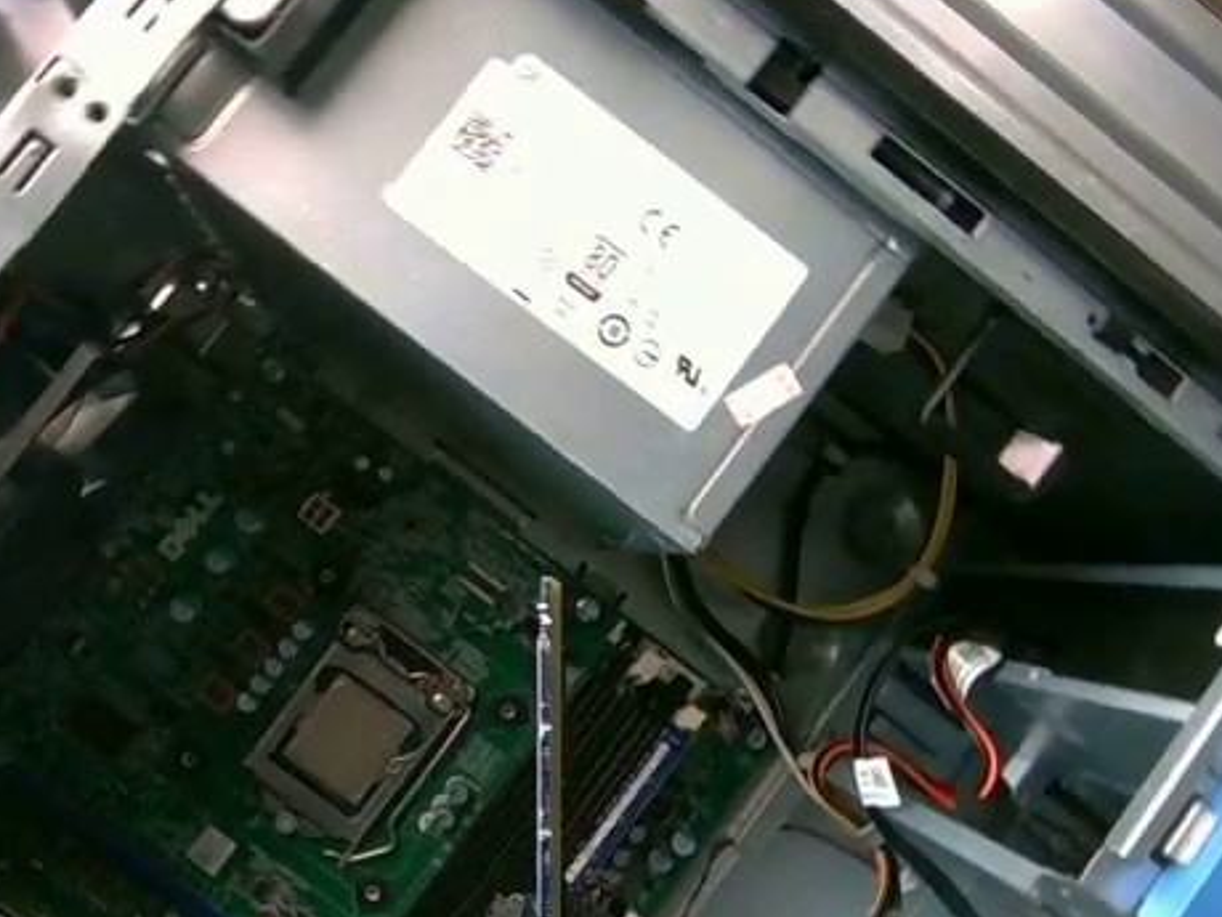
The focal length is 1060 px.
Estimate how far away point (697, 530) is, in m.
0.215
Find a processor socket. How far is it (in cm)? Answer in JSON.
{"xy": [351, 745], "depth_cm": 34.5}
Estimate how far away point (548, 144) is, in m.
0.213
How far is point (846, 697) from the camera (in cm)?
37.0
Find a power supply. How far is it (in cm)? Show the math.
Position in the image: (593, 253)
Edge pixels: (339, 58), (792, 419)
Span in pixels = √((792 − 339)² + (419 − 58)²) = 579 px
Real span ≈ 11.7 cm
Distance from the camera = focal length × real span / span in pixels = 1060 × 11.7 / 579 = 21.4 cm
